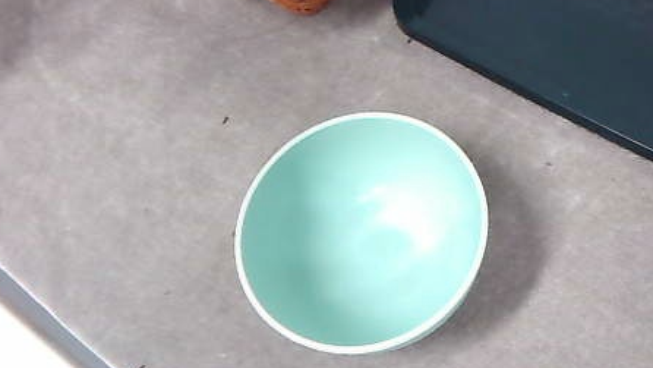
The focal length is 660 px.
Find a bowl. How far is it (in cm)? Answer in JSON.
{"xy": [362, 230], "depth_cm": 36.2}
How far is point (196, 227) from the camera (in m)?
0.39
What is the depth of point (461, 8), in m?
0.40
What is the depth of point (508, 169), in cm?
36.2
